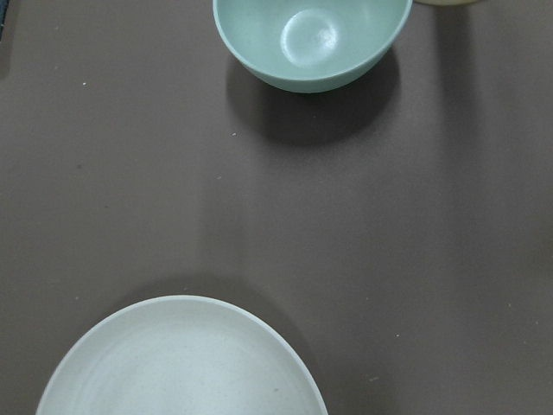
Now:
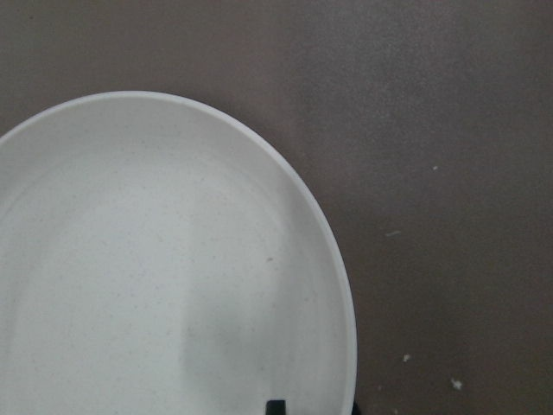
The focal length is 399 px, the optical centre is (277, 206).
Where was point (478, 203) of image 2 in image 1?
[423, 359]
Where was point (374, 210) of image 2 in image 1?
[361, 362]
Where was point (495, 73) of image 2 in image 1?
[431, 273]
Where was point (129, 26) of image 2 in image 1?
[183, 220]
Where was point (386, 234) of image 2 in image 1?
[369, 379]
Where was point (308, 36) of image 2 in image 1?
[312, 239]
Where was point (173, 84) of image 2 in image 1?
[220, 267]
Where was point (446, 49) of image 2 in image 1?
[400, 255]
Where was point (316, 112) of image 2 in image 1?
[320, 294]
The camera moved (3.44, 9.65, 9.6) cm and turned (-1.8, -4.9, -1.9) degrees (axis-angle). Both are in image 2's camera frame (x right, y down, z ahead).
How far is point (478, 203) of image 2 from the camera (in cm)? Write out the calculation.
In image 1: (423, 359)
Lens distortion: small
Without the rotation = (423, 359) rotated by (1.8, 4.9, 1.9) degrees = (456, 355)
Disparity in y = 355 - 203 = 152 px
Pixels from centre = 355 - 206 = 149 px
Depth = (focal length * move down - pixels from centre * move ahead) / disparity = (399 * 9.65 - 149 * 9.6) / 152 = (3850.35 - 1430.4) / 152 = 2419.95 / 152 = 15.9 cm
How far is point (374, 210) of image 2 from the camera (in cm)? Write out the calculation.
In image 1: (361, 362)
Lens distortion: small
Without the rotation = (361, 362) rotated by (1.8, 4.9, 1.9) degrees = (391, 354)
Disparity in y = 354 - 210 = 144 px
Pixels from centre = 354 - 206 = 148 px
Depth = (focal length * move down - pixels from centre * move ahead) / disparity = (399 * 9.65 - 148 * 9.6) / 144 = (3850.35 - 1420.8) / 144 = 2429.55 / 144 = 16.9 cm
